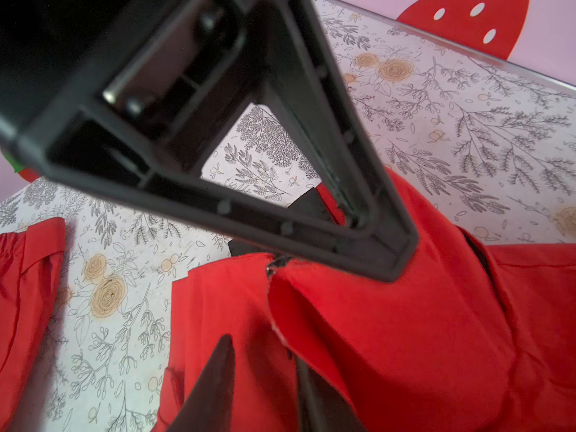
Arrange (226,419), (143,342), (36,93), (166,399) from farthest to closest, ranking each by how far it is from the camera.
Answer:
(143,342) > (166,399) > (226,419) > (36,93)

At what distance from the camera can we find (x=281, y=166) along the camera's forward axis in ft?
0.926

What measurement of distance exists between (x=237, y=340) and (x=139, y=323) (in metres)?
0.122

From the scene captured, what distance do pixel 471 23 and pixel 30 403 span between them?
1.992 ft

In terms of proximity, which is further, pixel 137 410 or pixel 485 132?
pixel 485 132

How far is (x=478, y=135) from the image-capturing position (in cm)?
26.2

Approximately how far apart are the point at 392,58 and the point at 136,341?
43.3 cm

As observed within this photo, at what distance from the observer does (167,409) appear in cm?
17.2

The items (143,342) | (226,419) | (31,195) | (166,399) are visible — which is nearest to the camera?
(226,419)

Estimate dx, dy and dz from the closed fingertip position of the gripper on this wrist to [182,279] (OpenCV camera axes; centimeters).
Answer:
(-9.4, 0.8, 13.0)

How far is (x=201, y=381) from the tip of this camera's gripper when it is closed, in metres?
0.031

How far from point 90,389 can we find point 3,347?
102 millimetres

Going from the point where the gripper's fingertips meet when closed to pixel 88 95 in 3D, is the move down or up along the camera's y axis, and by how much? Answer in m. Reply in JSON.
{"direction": "up", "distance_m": 0.071}

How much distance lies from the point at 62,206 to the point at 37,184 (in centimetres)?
8.8

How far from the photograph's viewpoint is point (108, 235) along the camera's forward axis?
268 mm

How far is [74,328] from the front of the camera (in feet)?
0.726

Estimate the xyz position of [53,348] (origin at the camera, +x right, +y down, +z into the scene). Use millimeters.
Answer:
(-230, 121, 214)

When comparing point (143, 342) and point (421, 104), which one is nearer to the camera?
point (143, 342)

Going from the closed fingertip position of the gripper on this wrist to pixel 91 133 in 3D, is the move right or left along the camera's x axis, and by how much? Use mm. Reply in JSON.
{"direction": "left", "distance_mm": 28}

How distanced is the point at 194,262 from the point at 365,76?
306 millimetres

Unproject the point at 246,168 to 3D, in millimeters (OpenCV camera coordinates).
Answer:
(-52, -54, 288)

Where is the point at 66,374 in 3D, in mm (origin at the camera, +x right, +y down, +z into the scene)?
(-204, 136, 202)

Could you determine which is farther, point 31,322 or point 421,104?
point 421,104

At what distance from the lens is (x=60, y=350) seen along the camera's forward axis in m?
0.213

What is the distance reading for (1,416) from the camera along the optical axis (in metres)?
0.178

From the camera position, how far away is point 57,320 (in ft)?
0.744

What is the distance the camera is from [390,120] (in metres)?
0.288
